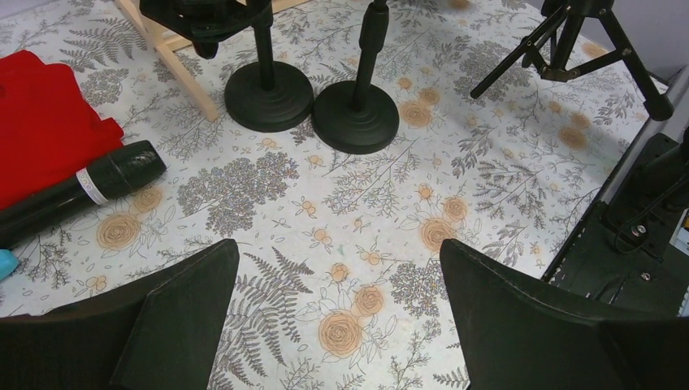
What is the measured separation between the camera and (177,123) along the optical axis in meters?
0.41

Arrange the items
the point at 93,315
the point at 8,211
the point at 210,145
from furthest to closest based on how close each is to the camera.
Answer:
the point at 210,145
the point at 8,211
the point at 93,315

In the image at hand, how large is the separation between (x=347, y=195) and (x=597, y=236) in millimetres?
293

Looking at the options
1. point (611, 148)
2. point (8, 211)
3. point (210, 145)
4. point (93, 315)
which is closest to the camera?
point (93, 315)

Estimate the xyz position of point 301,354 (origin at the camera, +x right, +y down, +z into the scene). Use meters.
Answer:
(-0.039, 0.137, 0.307)

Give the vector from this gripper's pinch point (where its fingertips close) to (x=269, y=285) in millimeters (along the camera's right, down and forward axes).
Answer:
(-71, 64, 183)

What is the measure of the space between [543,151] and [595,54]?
0.853ft

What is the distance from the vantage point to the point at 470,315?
0.12 metres

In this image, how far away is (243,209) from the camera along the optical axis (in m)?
0.37

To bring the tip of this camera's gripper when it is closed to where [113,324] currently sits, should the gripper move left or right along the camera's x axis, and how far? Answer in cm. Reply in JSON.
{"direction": "left", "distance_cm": 4.4}

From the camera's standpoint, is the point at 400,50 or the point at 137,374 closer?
the point at 137,374

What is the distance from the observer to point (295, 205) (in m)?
0.38

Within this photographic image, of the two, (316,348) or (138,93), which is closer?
(316,348)

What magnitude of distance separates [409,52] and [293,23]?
0.18m

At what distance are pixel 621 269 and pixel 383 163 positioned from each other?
0.938 feet

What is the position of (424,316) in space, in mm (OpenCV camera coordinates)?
(75, 113, 335)

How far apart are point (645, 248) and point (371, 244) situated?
1.025 ft

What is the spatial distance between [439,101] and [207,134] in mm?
304

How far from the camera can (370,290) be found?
34.1 centimetres

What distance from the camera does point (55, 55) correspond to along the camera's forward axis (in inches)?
17.15

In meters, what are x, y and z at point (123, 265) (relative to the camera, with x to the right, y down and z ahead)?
(-0.210, 0.062, 0.325)

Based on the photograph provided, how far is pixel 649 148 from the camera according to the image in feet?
1.52

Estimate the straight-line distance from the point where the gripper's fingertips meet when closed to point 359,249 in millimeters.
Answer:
214

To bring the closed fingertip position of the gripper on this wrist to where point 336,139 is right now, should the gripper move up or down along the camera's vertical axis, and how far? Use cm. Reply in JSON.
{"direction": "up", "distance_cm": 8.8}

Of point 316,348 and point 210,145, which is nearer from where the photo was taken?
point 316,348

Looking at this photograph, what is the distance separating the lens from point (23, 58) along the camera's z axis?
39.9cm

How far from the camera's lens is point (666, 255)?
0.39 meters
